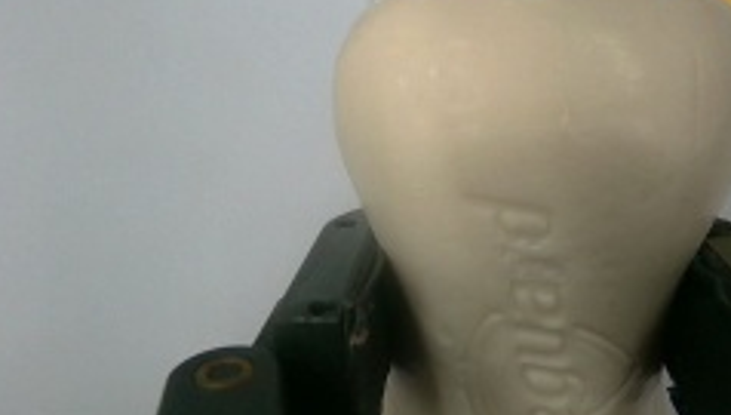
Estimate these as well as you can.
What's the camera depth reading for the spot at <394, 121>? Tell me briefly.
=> That's 6.6cm.
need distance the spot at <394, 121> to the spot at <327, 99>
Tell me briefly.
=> The distance is about 13.3cm.
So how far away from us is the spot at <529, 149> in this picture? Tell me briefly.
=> 6.1cm, roughly.
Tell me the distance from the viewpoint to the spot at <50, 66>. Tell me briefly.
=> Around 20.4cm.
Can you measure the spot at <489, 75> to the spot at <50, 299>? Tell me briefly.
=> ~17.7cm
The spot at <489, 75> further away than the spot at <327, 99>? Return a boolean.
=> false
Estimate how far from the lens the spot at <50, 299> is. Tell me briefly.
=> 20.2cm, roughly.
